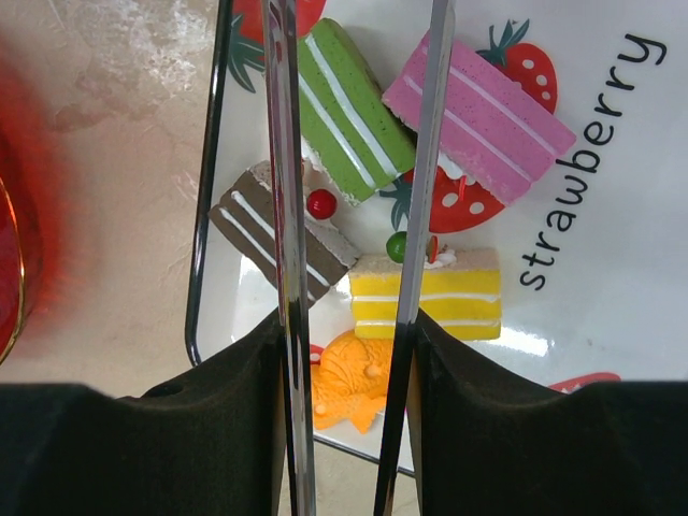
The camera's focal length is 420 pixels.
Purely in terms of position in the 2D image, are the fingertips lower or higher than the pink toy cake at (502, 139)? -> Lower.
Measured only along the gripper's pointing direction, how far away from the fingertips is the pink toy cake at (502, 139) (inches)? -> 2.0in.
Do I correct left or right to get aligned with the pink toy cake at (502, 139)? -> Right.
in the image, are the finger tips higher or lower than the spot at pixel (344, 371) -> Higher.
